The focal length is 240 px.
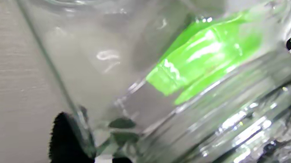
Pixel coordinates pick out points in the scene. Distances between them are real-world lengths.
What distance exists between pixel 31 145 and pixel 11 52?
197 mm

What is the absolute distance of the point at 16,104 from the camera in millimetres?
258

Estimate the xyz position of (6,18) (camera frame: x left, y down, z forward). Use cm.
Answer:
(9.0, -4.1, 17.6)

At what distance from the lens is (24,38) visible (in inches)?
7.75

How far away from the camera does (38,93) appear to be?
10.32 inches

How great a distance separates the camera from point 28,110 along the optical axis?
278 millimetres

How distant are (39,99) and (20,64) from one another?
66 mm

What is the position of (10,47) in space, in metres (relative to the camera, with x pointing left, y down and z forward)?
(0.099, -0.025, 0.197)

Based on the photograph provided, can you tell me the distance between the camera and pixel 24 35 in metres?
0.195

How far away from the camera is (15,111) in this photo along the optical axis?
0.879 feet

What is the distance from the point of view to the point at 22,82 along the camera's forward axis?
9.29 inches

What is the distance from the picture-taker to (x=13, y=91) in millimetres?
240

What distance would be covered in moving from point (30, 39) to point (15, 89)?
0.209ft

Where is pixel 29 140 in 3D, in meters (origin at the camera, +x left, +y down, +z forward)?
(0.149, 0.079, 0.339)

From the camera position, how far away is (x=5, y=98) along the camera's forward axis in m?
0.242
